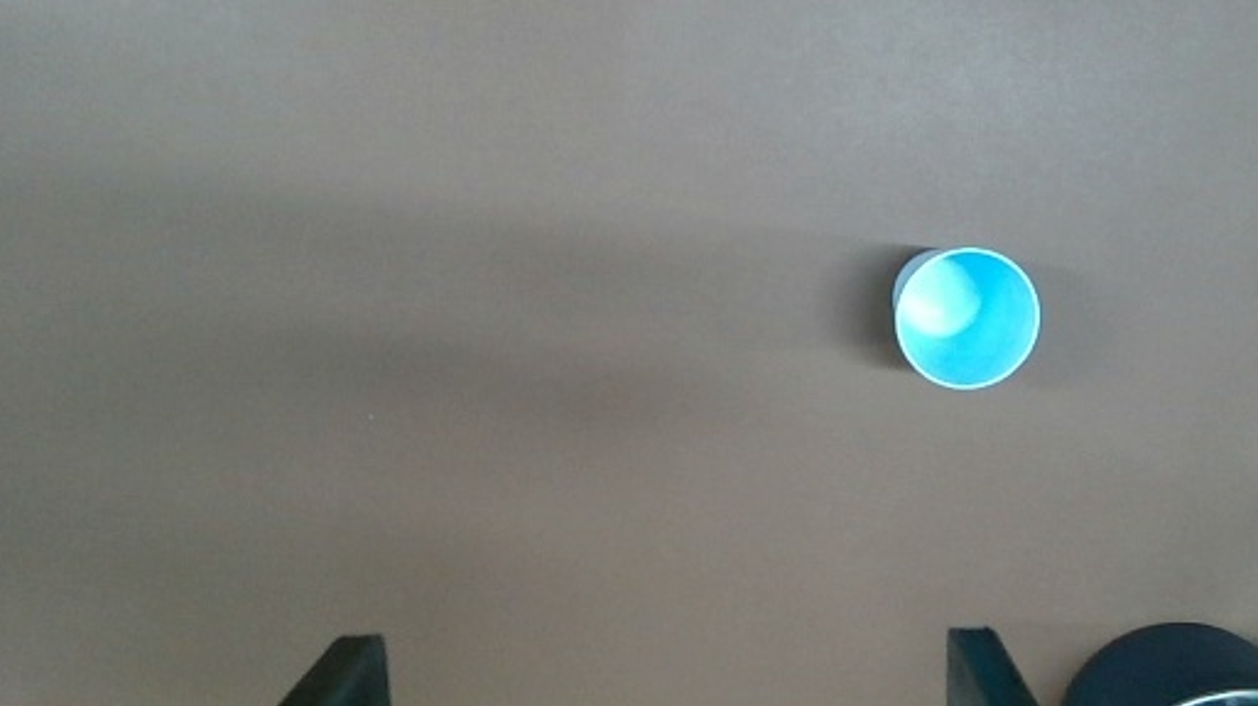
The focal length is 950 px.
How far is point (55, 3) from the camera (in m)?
0.57
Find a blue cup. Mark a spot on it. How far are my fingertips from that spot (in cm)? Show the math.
Where the fingertips would meet: at (672, 643), depth ≈ 16.4 cm
Blue cup: at (964, 305), depth ≈ 57.3 cm
Ahead = object depth − fingertip depth = 57.3 − 16.4 = 40.9 cm
Right of the fingertips ≈ 15.0 cm
Down from the fingertips ≈ -5.5 cm
Total distance = √(ahead² + right² + down²) = √(40.9² + 15.0² + (-5.5)²) = 43.9 cm
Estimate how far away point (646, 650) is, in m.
0.63
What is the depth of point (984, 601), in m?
0.62
